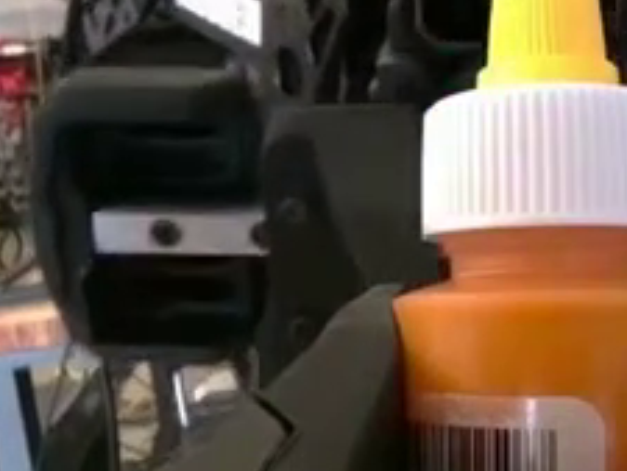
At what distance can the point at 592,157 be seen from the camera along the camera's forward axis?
3.25 inches

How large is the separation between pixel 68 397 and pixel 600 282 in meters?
1.784

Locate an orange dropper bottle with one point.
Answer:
[555,372]

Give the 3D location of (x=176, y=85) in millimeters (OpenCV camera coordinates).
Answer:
(-26, -30, 183)

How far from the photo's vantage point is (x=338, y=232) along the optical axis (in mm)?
164

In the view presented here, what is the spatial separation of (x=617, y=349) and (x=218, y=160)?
127 mm

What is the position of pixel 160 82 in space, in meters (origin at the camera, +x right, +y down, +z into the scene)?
(-0.029, -0.030, 0.182)

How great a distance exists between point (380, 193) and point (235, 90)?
40 mm

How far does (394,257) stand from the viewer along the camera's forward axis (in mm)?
157

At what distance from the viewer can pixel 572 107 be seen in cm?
8.3

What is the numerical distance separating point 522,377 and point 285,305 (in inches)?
3.93

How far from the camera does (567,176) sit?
8.2 centimetres

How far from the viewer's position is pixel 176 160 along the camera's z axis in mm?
193

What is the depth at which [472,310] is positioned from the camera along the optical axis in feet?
0.271

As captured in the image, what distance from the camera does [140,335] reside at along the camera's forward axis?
0.202 m
